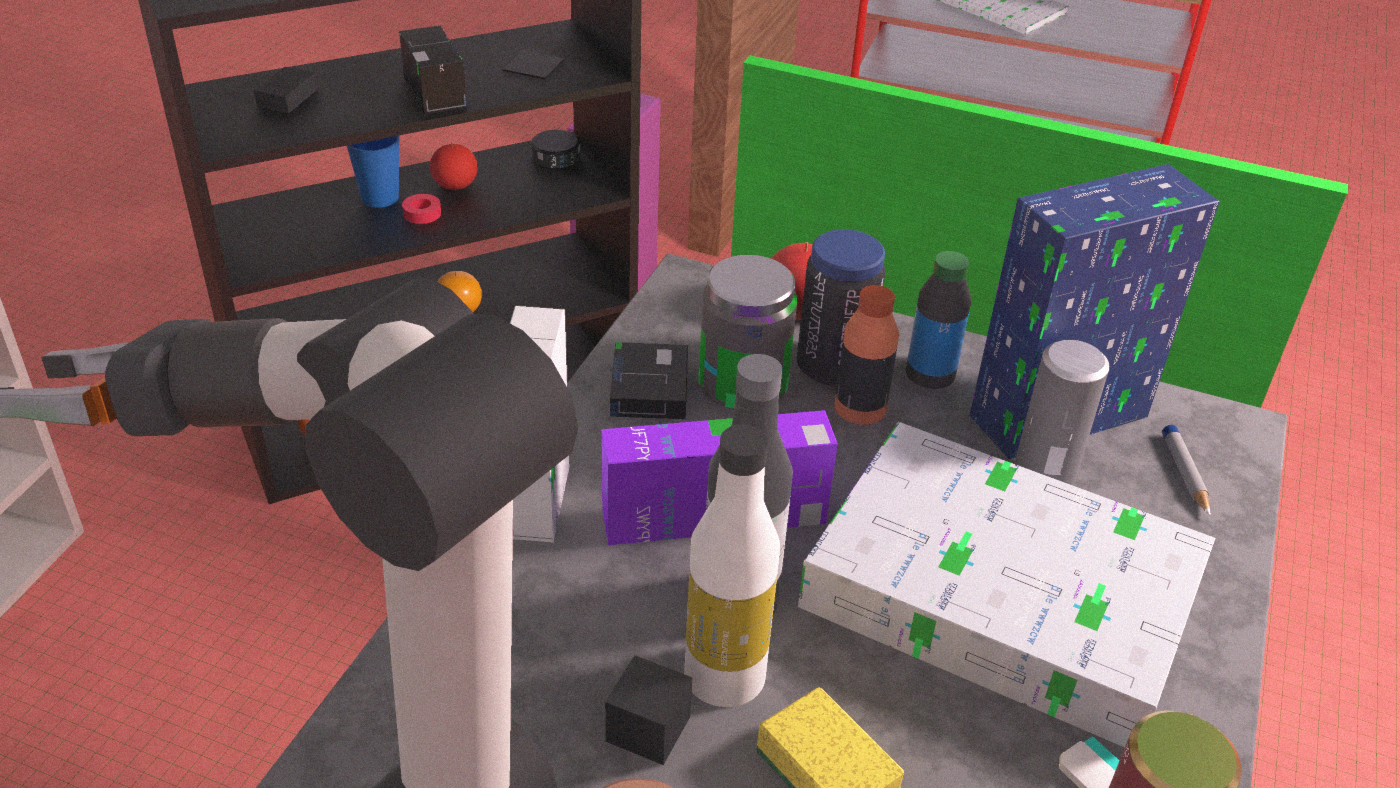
Question: From this vantage point, how far off is the spot at pixel 634,155?
A: 83 cm B: 136 cm C: 222 cm D: 51 cm
Answer: C: 222 cm

Question: Q: distance between the bottle at pixel 732,577 and the box at pixel 1009,580?
A: 24 cm B: 13 cm
Answer: A: 24 cm

Question: Distance of the jar at pixel 745,321 from the lens?
A: 71 cm B: 44 cm C: 115 cm
Answer: C: 115 cm

Question: Give the depth of the bottle at pixel 732,577 relative to the camera.
A: 57 cm B: 215 cm C: 88 cm D: 138 cm
Answer: C: 88 cm

Question: What depth would a depth sensor at the camera report for the box at pixel 1009,580?
A: 151 cm B: 228 cm C: 344 cm D: 100 cm
Answer: D: 100 cm

Question: Could you check which is nearer to the camera, the spot at pixel 628,362 or the spot at pixel 1045,168?
A: the spot at pixel 1045,168 B: the spot at pixel 628,362
Answer: B: the spot at pixel 628,362

Question: Work out whether the spot at pixel 865,524 or the spot at pixel 984,402 is the more distant one.
A: the spot at pixel 984,402 B: the spot at pixel 865,524
Answer: A: the spot at pixel 984,402

Question: How far does the camera sit from the spot at pixel 703,321?
A: 506 cm B: 245 cm C: 119 cm
Answer: C: 119 cm

